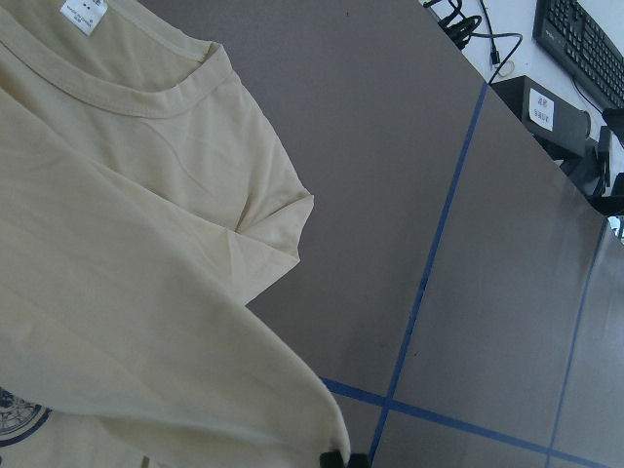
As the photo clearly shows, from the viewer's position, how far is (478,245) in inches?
22.21

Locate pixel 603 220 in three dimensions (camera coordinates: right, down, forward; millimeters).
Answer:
(514, -28, 800)

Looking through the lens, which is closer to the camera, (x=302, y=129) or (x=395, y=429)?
(x=302, y=129)

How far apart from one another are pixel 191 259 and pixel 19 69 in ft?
0.536

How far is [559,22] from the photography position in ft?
2.829

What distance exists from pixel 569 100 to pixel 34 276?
101.7 centimetres

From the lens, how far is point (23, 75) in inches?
10.46

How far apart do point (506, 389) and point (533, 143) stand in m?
0.343

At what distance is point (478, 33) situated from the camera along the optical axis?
2.349 feet

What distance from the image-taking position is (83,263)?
0.221m

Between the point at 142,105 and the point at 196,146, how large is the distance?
0.149ft

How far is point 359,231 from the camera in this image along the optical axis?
1.441ft

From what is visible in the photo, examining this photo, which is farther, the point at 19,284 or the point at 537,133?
the point at 537,133

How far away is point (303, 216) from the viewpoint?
0.376 metres

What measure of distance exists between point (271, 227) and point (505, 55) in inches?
24.52

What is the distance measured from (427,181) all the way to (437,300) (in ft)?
0.444

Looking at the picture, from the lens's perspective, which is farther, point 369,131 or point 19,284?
point 369,131

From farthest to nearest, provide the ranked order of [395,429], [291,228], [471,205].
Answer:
[471,205] → [395,429] → [291,228]

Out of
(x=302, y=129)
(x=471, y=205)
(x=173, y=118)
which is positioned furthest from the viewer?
(x=471, y=205)

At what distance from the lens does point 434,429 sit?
518 millimetres

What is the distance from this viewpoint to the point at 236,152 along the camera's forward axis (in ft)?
1.162

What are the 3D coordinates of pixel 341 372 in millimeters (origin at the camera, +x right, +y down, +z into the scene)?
(28, 129, 430)

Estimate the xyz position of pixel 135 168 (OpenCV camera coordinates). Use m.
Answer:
(-0.120, -0.046, 0.306)
